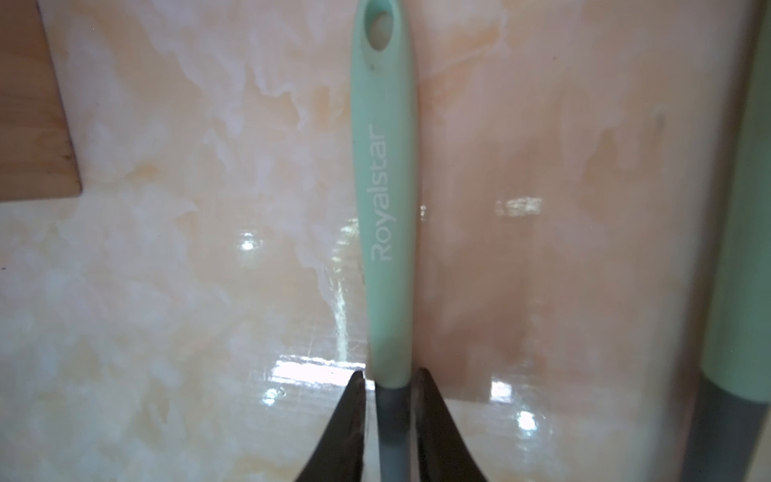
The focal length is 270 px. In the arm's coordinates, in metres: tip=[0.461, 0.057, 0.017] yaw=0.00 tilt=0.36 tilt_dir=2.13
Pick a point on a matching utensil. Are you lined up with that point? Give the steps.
Matching utensil: at (386, 188)
Where the gripper would land: (389, 386)
Error right in the picture: about 0.000 m
Error up in the picture: about 0.064 m
Picture right, in the arm's axes = (cos(yaw), sin(yaw)) = (cos(0.00), sin(0.00)) = (1.000, 0.000)
Picture up, in the arm's axes = (-sin(yaw), cos(yaw)) = (0.000, 1.000)
Move = error right * picture right + error up * picture up = 0.000 * (1.000, 0.000) + 0.064 * (0.000, 1.000) = (0.000, 0.064) m
New position = tip + move = (0.461, 0.057) + (0.000, 0.064) = (0.461, 0.121) m
Distance to move = sqrt(0.000^2 + 0.064^2) = 0.064 m
Lined up (within 0.02 m)? 0.064 >= 0.02, so no
